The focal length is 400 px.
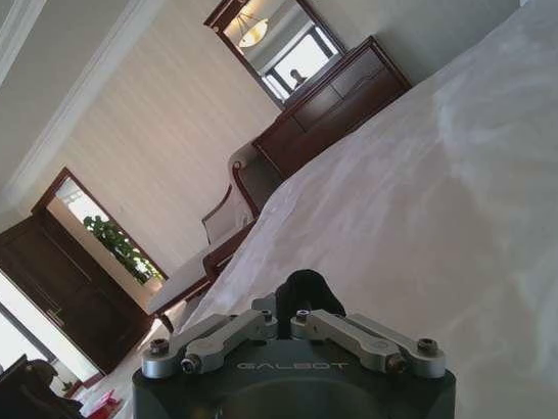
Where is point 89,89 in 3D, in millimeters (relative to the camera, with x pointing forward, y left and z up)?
(3945, 1915, 1216)

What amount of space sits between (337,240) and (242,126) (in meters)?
3.238

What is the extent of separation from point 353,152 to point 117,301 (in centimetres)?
473.9

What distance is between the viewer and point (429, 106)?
88.4 cm

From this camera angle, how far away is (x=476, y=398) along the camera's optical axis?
9.32 inches

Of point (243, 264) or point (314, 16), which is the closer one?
point (243, 264)

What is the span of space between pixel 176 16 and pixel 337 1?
1401mm

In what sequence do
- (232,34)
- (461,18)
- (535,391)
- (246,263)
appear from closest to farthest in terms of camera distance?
(535,391), (246,263), (461,18), (232,34)

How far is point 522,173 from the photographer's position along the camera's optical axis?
1.299 ft

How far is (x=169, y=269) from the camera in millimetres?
4625

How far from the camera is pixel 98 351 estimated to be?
4.537 metres

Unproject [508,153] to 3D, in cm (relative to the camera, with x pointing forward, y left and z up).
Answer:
(44.2, -24.7, 6.0)

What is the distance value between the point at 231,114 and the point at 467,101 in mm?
3191

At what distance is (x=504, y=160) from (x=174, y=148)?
3816 mm

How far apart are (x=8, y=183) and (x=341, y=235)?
5.292 meters

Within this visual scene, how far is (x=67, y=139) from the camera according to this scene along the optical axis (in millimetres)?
4293

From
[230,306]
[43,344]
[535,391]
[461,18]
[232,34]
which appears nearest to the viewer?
[535,391]

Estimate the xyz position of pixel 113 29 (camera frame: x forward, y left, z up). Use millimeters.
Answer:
(3574, 1506, 1649)

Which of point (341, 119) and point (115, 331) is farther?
point (115, 331)

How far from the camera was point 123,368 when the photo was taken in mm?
4237

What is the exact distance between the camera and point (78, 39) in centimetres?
330.3

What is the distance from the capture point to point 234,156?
3.056 m
